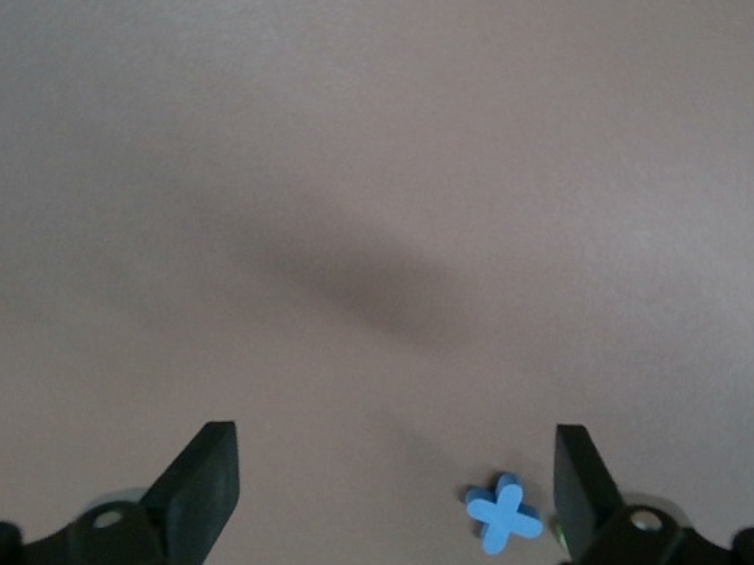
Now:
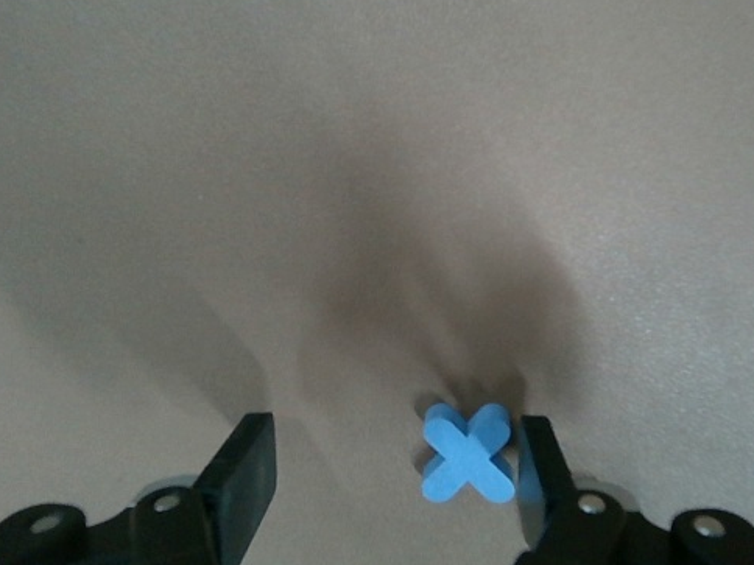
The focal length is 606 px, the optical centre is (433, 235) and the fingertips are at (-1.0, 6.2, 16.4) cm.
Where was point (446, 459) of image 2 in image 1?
[490, 524]
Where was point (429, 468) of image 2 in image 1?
[483, 534]
